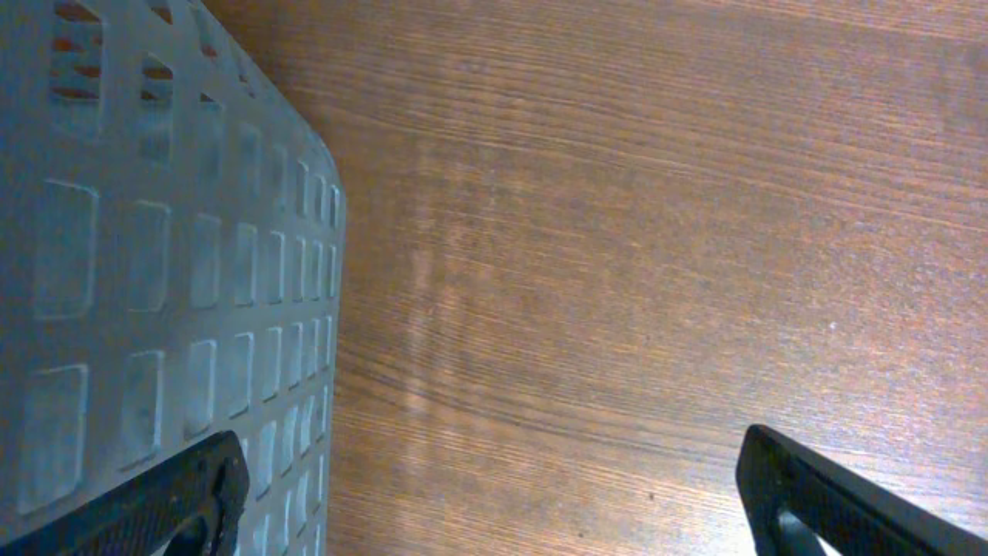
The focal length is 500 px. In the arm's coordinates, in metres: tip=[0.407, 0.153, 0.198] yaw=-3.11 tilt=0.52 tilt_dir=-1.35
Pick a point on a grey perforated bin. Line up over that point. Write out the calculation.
Grey perforated bin: at (173, 206)
Going straight down, the gripper lands at: (530, 352)
Gap right in the image ≈ -0.087 m
Gap up in the image ≈ 0.054 m
Image right, in the arm's axes = (cos(yaw), sin(yaw)) = (cos(-3.11), sin(-3.11)) = (-1.000, -0.032)
Image up, in the arm's axes = (-sin(yaw), cos(yaw)) = (0.032, -1.000)
Move = gap right * image right + gap up * image up = -0.087 * (-1.000, -0.032) + 0.054 * (0.032, -1.000) = (0.089, -0.051) m
Target = tip + move = (0.407, 0.153) + (0.089, -0.051) = (0.496, 0.102) m
Distance to move = sqrt(0.089^2 + (-0.051)^2) = 0.103 m
Lined up to begin with (within 0.02 m)? 0.103 >= 0.02, so no
